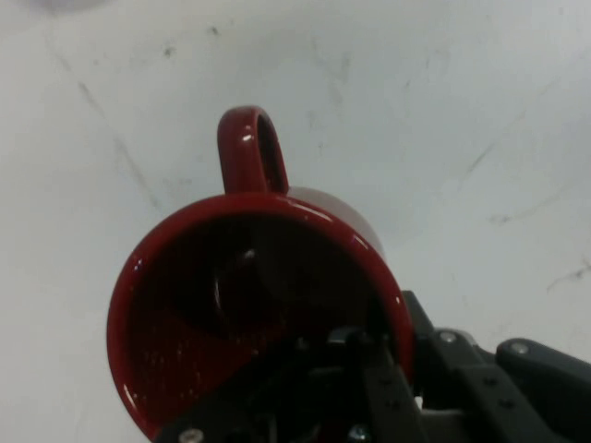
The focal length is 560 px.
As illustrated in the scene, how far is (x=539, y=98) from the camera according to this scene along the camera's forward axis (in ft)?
1.00

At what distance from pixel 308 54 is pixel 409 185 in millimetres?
104

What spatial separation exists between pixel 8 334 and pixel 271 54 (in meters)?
0.26

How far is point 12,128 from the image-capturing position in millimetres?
401

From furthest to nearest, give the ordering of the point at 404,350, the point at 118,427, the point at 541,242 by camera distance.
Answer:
the point at 118,427 → the point at 541,242 → the point at 404,350

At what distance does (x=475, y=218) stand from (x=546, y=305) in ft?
0.19

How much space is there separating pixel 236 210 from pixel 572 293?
0.702 ft

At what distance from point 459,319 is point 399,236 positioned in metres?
0.06

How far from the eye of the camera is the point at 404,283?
1.032 ft

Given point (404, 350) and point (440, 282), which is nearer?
point (404, 350)

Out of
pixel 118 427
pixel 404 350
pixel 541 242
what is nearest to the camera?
pixel 404 350

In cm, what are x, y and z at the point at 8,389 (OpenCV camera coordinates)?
(-19.3, 11.3, 37.9)

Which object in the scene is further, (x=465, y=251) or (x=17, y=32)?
(x=17, y=32)

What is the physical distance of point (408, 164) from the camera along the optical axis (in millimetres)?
322

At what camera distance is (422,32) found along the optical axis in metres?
0.33

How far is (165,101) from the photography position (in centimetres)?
37.3

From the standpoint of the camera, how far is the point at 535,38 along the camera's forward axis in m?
0.31

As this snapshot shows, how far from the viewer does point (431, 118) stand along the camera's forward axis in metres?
0.32

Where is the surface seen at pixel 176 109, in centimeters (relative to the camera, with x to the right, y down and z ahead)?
(-7.9, -7.4, 37.0)

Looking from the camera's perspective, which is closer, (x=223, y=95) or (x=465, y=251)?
(x=465, y=251)

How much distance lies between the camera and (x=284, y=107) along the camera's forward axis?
34.8 cm

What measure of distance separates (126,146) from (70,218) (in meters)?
0.06

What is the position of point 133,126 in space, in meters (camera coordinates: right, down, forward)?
(-0.109, -0.063, 0.376)
